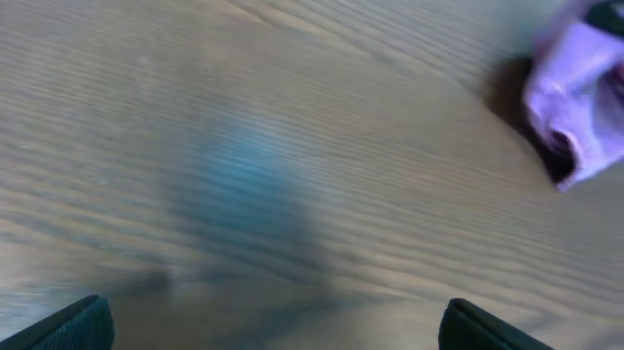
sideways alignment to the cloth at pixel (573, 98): Right 22.5 centimeters.
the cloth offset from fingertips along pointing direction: 19.7 centimeters.
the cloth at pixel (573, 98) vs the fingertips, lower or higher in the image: Higher.
